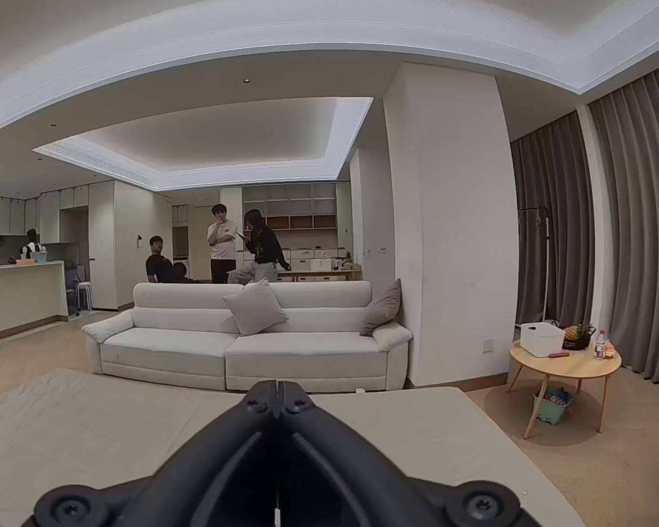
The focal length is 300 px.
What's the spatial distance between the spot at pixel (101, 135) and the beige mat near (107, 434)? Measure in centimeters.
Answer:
Roughly 389.9cm in a straight line.
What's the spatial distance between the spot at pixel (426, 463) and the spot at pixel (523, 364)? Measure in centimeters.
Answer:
Roughly 112.7cm in a straight line.
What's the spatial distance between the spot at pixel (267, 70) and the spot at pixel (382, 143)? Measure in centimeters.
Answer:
Roughly 215.4cm in a straight line.
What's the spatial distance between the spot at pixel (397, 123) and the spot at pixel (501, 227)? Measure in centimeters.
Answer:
Roughly 106.5cm in a straight line.
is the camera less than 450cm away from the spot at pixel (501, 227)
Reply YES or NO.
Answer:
YES
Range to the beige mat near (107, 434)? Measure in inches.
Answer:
That's 27.4in.
